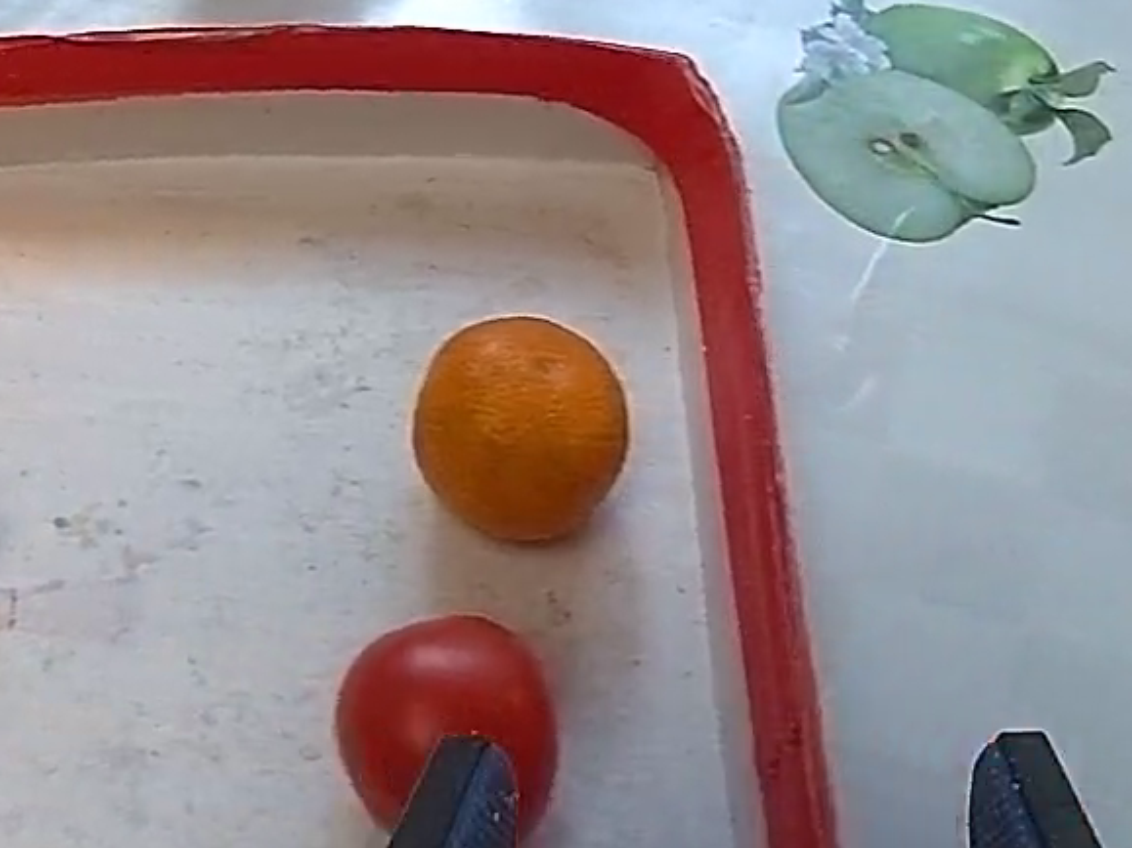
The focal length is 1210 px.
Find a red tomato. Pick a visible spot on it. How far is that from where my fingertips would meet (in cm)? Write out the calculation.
Where the fingertips would meet: pixel (736, 768), depth ≈ 13.1 cm
Red tomato: pixel (425, 684), depth ≈ 15.1 cm
Ahead = object depth − fingertip depth = 15.1 − 13.1 = 2.0 cm
Right of the fingertips ≈ -4.0 cm
Down from the fingertips ≈ -0.5 cm
Straight-line distance = √(ahead² + right² + down²) = √(2.0² + (-4.0)² + (-0.5)²) = 4.5 cm
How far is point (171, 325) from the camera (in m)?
0.204
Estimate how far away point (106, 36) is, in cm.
20.3
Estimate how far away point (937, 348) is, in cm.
23.7
